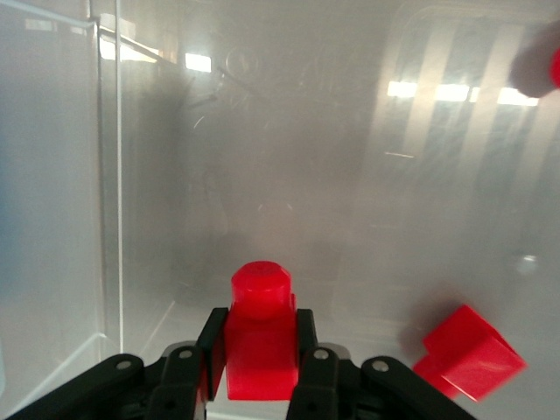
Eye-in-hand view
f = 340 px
> how long is the red block
Use centimeters. No need to be exact. Tell me briefly.
The longest measurement of the red block is around 6cm.
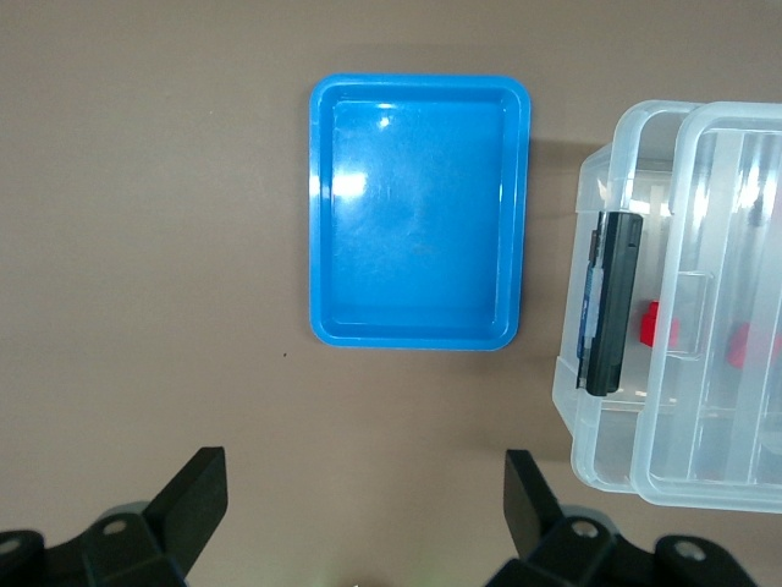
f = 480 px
> how long is the latch
Use centimeters. No need to be exact. Tell me briefly.
The longest measurement of the latch is around 18cm.
